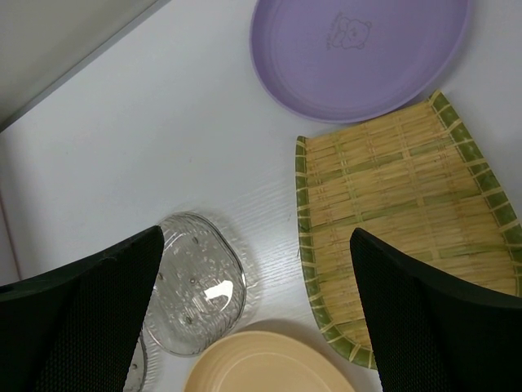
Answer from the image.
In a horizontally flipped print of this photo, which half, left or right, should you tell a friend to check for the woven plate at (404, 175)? left
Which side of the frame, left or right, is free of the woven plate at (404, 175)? left
